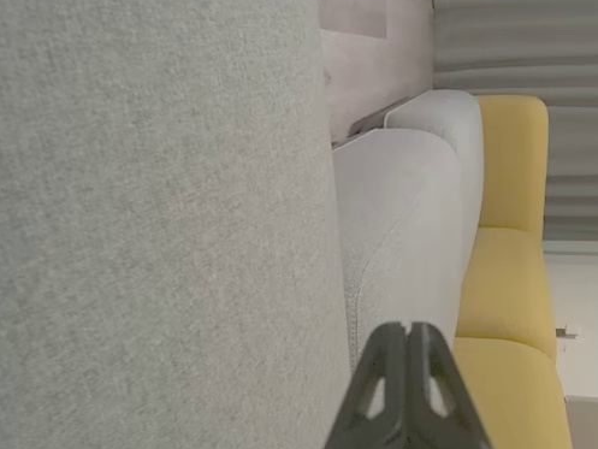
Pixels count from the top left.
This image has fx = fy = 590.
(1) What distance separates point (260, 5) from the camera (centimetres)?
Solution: ~26.9 cm.
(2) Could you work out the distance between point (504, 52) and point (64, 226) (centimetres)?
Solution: ~364.0 cm.
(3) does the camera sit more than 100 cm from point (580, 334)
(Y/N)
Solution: Y.
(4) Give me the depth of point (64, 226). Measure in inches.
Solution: ~6.1 in.
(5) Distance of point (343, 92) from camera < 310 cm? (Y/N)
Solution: Y.
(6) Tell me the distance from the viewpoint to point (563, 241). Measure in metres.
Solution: ~3.545 m.
